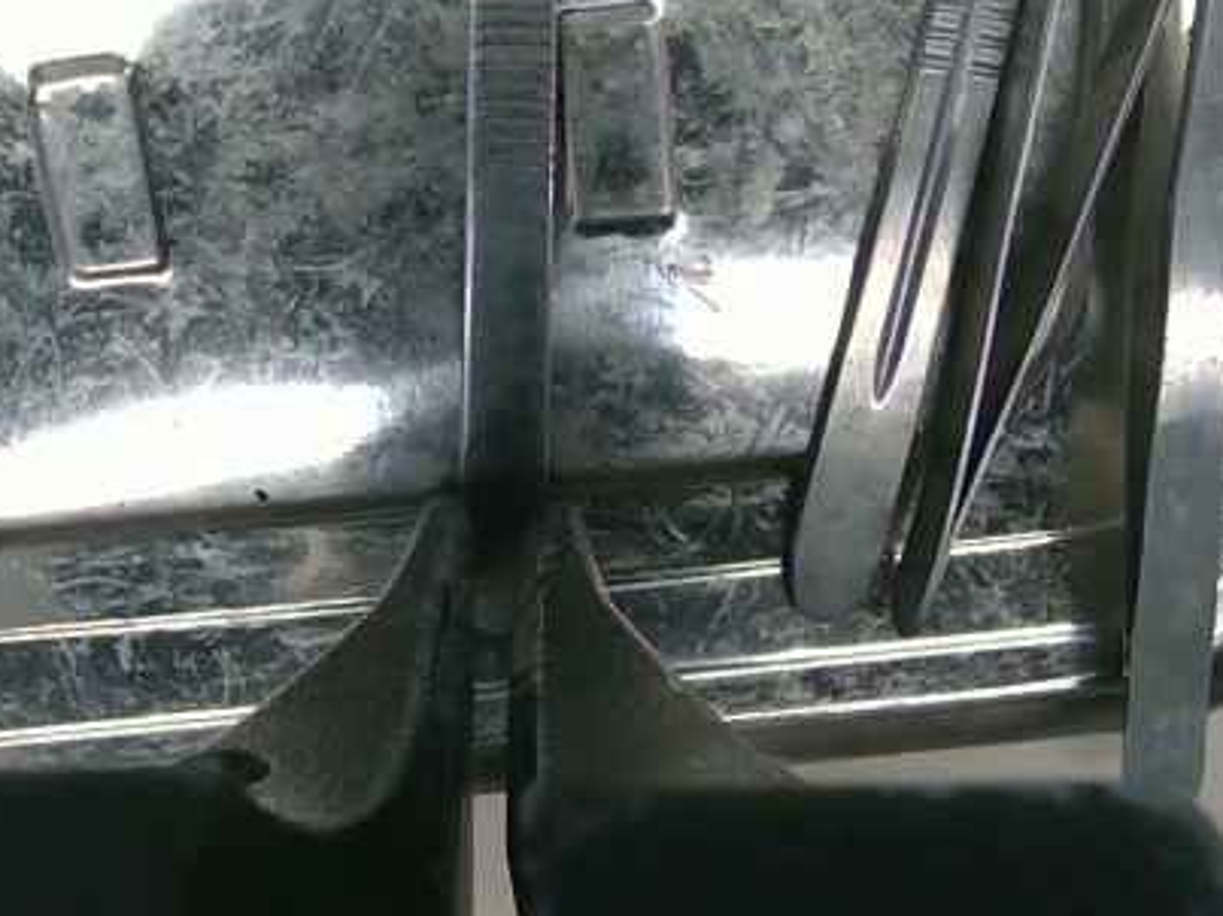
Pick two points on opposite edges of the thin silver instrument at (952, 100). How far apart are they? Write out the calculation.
Physical span ≈ 1.0 cm
Endpoints: (909, 90), (992, 110)
Span in pixels = √((992 - 909)² + (110 - 90)²) = 85 px
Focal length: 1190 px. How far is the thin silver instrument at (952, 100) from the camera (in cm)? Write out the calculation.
Distance = focal length × physical span / span in pixels = 1190 × 1.0 / 85 = 14.0 cm
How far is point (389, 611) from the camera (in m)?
0.106
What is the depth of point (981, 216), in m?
0.138
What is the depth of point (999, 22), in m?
0.133
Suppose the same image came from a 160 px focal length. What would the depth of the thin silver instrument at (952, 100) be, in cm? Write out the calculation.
Distance = focal length × physical span / span in pixels = 160 × 1.0 / 85 = 1.9 cm
